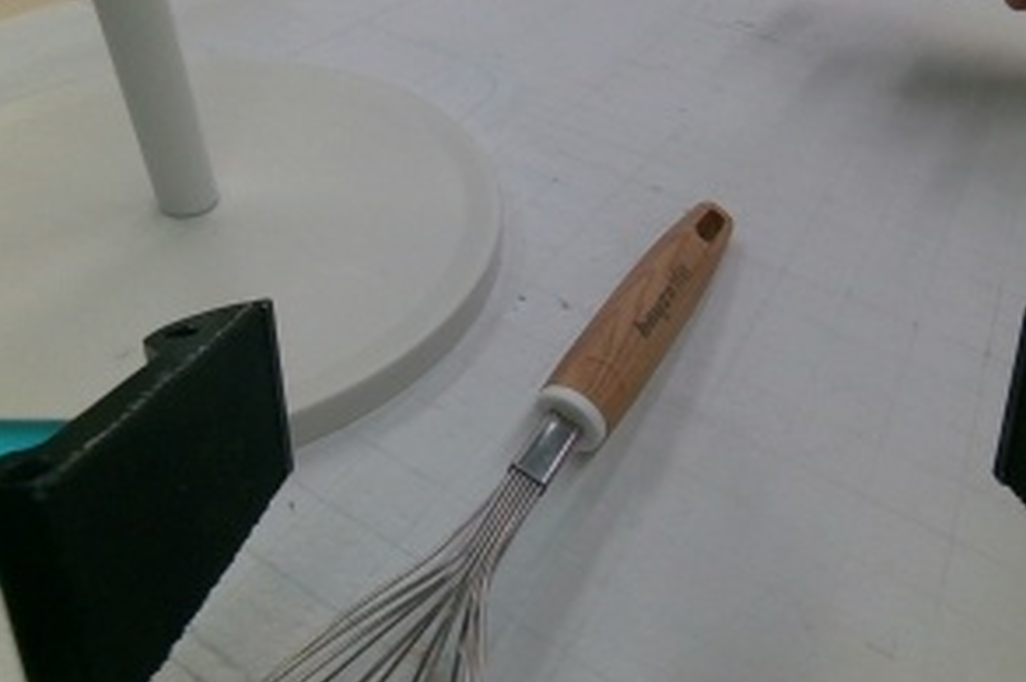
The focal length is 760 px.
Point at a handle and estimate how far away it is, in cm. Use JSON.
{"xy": [607, 368], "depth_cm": 20.0}
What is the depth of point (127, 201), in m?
0.252
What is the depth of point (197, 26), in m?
0.380
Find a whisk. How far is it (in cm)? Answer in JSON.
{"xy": [393, 659], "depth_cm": 16.2}
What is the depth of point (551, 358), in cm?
23.3
